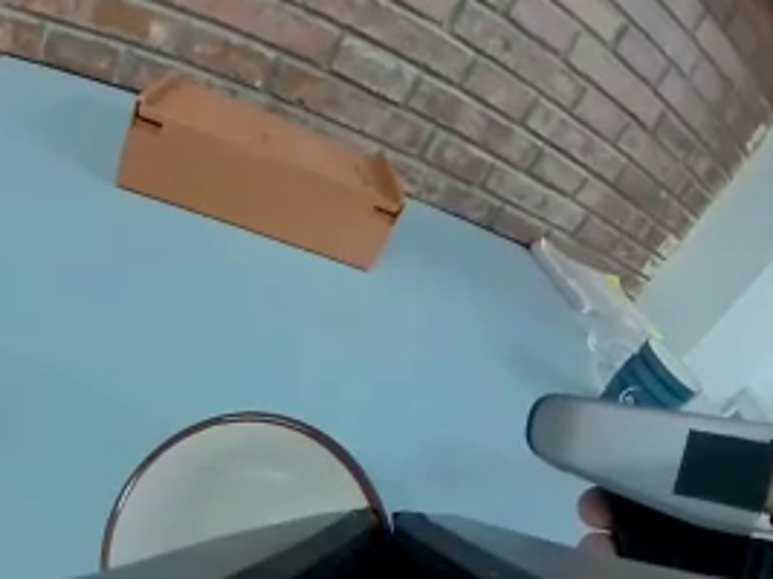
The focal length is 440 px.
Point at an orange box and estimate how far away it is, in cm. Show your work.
Pixel: (262, 175)
Edge pixels: (128, 124), (399, 217)
Apparent span = sqrt((399 - 128)^2 + (217 - 124)^2) = 287 px
Real span ≈ 23.7 cm
Depth = focal length * real span / apparent span = 440 * 23.7 / 287 = 36.3 cm
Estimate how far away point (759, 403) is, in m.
1.011
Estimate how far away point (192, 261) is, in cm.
31.1
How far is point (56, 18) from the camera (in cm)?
40.4
